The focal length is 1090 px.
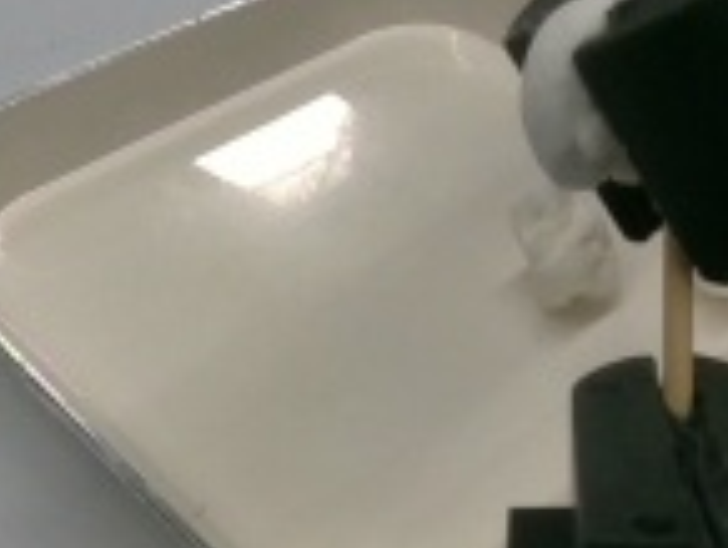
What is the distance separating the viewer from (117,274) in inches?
8.95

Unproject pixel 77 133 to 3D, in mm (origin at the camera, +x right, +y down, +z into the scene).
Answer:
(-59, -29, 249)

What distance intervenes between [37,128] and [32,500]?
87 millimetres

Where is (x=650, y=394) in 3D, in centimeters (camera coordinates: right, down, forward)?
(2.6, 1.1, 9.6)

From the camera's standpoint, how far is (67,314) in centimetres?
22.0

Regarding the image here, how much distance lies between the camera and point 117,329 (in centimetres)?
21.7

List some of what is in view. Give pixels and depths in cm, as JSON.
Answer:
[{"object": "tray", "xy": [123, 108], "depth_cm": 25.4}]

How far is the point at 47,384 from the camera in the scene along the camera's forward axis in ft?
0.603

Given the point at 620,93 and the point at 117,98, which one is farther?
the point at 117,98

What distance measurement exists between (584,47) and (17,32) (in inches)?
9.27

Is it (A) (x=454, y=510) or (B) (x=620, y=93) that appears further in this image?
(A) (x=454, y=510)

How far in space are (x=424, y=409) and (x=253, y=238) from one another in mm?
58

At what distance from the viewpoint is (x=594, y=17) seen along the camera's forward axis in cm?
9.2

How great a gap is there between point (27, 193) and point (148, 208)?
0.082 ft

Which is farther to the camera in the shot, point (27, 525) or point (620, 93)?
point (27, 525)

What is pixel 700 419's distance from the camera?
9.1 cm

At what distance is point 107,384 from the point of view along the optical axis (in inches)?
8.12

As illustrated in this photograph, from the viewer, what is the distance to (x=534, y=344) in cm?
20.6
